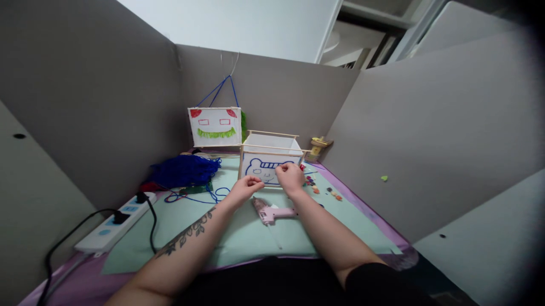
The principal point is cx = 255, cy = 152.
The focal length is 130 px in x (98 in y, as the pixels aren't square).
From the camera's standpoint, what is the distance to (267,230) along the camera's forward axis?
350 millimetres

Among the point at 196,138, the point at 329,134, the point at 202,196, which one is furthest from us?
the point at 329,134

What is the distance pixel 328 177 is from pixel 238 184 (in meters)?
0.508

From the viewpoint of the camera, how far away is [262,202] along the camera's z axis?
1.360 ft

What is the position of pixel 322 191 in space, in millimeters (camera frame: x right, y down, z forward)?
(271, 207, 539)

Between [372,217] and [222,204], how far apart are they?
1.614 ft

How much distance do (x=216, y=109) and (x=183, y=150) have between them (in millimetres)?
335

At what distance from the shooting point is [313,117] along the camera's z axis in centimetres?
116.3

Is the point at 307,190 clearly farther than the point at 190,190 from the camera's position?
Yes

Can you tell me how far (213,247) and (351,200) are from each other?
1.664 feet

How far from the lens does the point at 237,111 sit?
0.504m

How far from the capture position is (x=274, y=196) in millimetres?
465

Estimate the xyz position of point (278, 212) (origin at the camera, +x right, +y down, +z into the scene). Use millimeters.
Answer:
(67, 227, 385)

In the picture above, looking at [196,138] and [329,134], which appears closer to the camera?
[196,138]

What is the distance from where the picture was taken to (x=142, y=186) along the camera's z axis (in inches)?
16.17

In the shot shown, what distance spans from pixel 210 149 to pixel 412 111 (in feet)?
2.818

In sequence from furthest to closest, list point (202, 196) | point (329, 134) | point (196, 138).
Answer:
point (329, 134) → point (196, 138) → point (202, 196)

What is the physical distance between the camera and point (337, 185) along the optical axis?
604mm

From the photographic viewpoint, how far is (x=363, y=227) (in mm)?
401

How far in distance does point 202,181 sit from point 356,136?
68.3 centimetres

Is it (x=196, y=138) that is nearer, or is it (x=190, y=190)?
(x=190, y=190)

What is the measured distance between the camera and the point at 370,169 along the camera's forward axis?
535 mm

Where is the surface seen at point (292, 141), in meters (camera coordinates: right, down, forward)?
(0.169, -0.069, 0.608)
